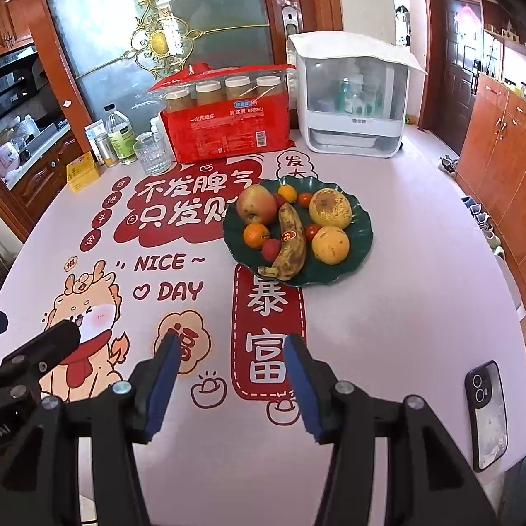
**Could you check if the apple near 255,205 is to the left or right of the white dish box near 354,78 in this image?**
Left.

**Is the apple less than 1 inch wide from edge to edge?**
No.

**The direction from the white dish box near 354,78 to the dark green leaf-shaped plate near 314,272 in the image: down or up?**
Down.

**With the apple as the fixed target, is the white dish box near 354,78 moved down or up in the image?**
Down.

